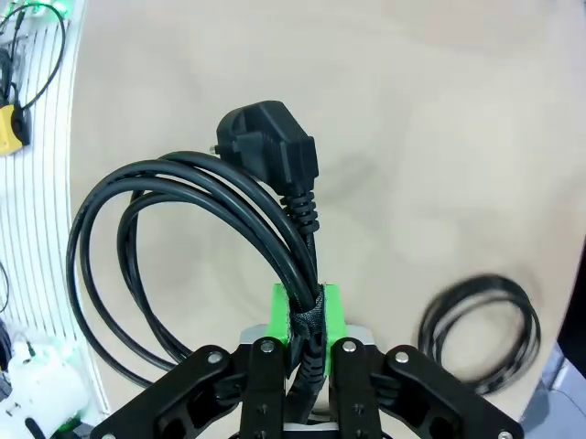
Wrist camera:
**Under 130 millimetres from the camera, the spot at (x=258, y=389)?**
yes

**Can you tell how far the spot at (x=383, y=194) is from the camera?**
It's 28.7 centimetres away.

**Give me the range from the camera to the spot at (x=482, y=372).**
I'd say 32.3 centimetres.

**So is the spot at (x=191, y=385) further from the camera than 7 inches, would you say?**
no

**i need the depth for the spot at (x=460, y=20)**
Somewhere near 24.7 centimetres.

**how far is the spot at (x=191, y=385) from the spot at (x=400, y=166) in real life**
About 25.2 centimetres, straight-line.

